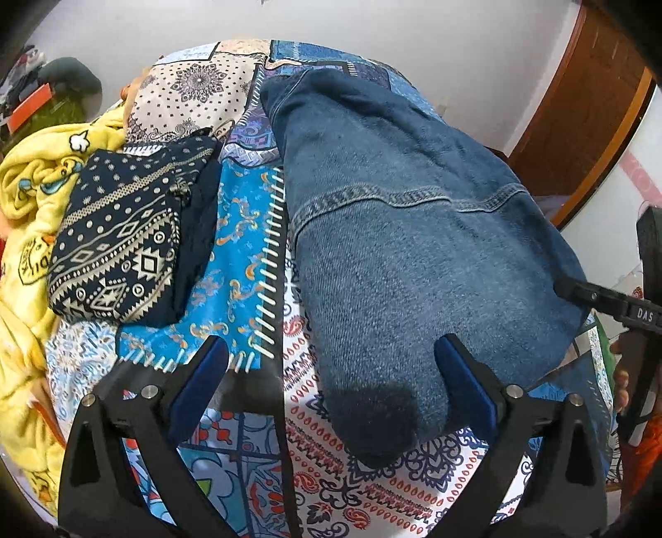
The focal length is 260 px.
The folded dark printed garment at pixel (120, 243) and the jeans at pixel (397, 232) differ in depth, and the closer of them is the jeans.
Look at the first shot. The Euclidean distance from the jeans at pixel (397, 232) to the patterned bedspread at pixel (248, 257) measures 12cm.
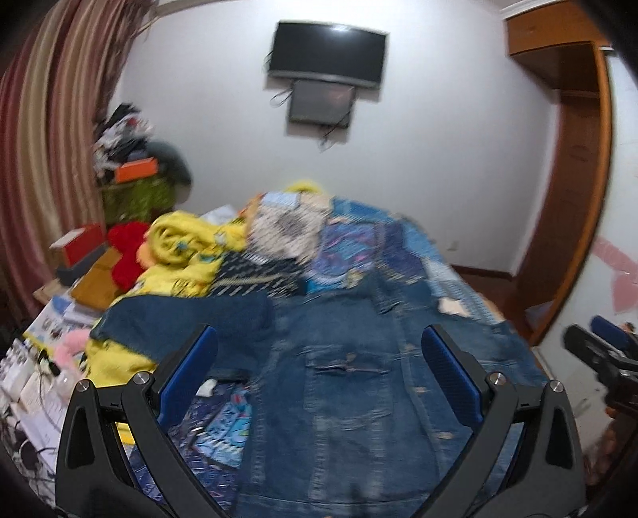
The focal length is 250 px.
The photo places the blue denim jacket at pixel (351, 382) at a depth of 32cm.
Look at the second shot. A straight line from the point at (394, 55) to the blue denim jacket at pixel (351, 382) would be 184cm long.
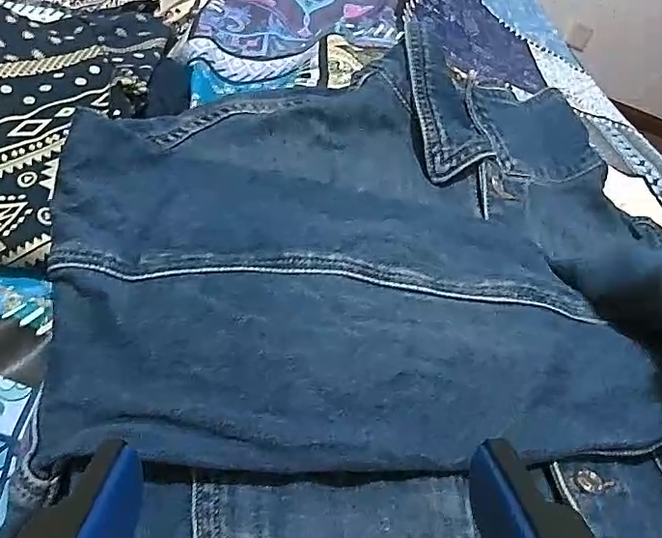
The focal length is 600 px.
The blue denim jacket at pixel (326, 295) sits 27cm from the camera.
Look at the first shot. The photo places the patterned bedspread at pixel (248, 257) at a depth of 20cm.
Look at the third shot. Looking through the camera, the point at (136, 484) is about 10cm away.
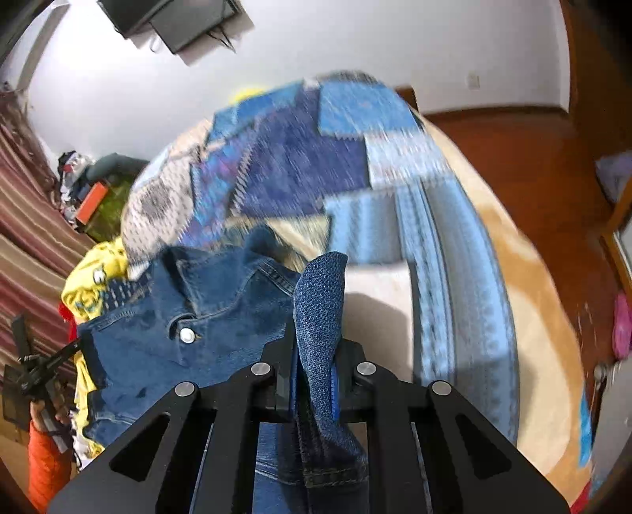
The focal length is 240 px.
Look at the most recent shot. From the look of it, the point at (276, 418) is 7cm from the camera.
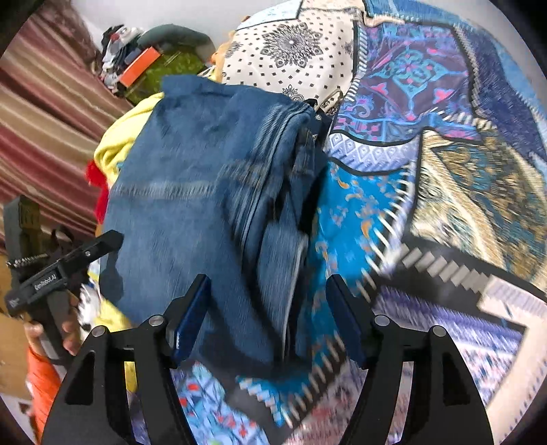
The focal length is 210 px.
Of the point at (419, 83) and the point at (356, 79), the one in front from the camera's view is the point at (419, 83).
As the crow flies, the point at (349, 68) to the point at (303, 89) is 9cm.
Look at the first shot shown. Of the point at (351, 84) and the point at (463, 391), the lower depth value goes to the point at (463, 391).
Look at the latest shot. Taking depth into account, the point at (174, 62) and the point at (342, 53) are 131cm apart.
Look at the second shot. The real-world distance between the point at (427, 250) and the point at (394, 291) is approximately 47cm.
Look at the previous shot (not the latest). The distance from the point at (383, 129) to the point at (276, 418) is 46cm.
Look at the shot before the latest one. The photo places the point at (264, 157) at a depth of 38cm.
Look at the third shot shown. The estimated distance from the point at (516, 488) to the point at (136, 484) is 7cm.
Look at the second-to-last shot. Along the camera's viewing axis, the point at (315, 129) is 40cm out.
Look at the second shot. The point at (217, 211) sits 109cm from the camera.
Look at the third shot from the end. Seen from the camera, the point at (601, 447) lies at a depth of 24cm.
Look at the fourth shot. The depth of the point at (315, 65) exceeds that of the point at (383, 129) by 56cm.
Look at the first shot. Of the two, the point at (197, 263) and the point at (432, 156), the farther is the point at (197, 263).
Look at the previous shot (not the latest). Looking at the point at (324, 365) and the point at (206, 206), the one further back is the point at (206, 206).
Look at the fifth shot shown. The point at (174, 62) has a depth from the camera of 97cm.
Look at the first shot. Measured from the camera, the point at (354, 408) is 10cm away.
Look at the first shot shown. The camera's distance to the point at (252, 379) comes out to 15cm.
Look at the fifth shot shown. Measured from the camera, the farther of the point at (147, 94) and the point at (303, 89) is the point at (147, 94).
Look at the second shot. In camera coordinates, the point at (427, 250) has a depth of 90cm.
